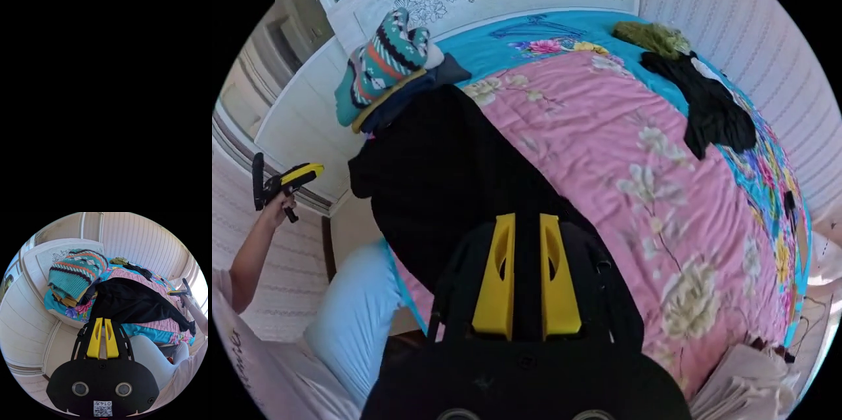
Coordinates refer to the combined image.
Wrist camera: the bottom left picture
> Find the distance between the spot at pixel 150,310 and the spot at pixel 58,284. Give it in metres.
Somewhere around 0.613 metres.
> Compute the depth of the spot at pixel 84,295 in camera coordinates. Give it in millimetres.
The depth is 399 millimetres.
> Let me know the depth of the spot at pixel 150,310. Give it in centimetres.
Estimated at 38.2 centimetres.
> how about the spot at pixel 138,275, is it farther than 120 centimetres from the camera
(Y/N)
N
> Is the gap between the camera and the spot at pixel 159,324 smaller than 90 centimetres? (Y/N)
Y
